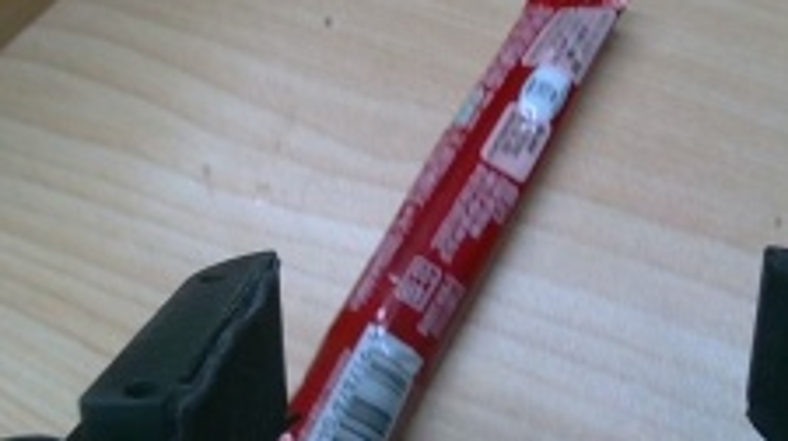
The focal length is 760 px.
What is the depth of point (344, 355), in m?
0.14
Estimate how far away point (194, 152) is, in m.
0.18
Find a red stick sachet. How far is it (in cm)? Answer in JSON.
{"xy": [450, 257], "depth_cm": 14.6}
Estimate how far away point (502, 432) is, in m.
0.14
